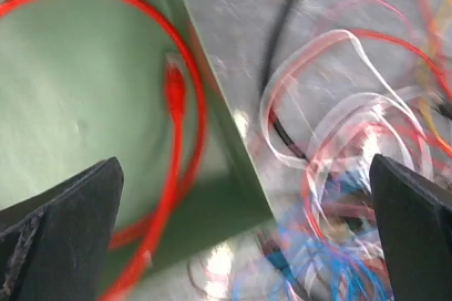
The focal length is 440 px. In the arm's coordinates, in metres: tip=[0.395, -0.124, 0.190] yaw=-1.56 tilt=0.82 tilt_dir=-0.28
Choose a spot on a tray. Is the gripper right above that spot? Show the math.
Tray: at (60, 85)
Spot straight below the gripper: (179, 117)
Offset right in the picture ≈ -0.079 m
Offset up in the picture ≈ 0.024 m
Picture right, in the arm's axes = (cos(yaw), sin(yaw)) = (cos(-1.56), sin(-1.56)) = (0.011, -1.000)
Picture up, in the arm's axes = (-sin(yaw), cos(yaw)) = (1.000, 0.011)
Move = offset right · picture right + offset up · picture up = -0.079 · (0.011, -1.000) + 0.024 · (1.000, 0.011) = (0.023, 0.079) m
Goal = tip + move = (0.395, -0.124) + (0.023, 0.079) = (0.418, -0.045) m
Length of the move = √(0.023² + 0.079²) = 0.082 m
Lined up (within 0.02 m)? 0.082 ≥ 0.02, so no
